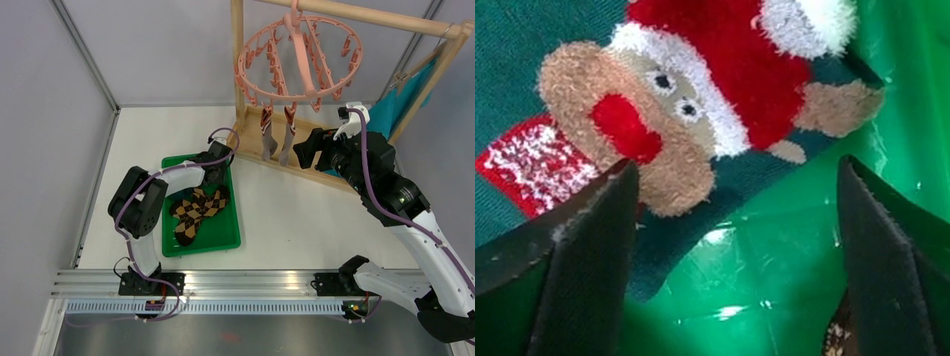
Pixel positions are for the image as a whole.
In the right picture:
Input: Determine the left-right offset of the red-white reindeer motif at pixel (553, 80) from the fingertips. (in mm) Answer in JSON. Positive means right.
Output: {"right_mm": -42}
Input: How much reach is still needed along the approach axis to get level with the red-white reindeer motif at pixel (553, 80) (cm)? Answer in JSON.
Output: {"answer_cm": 0.8}
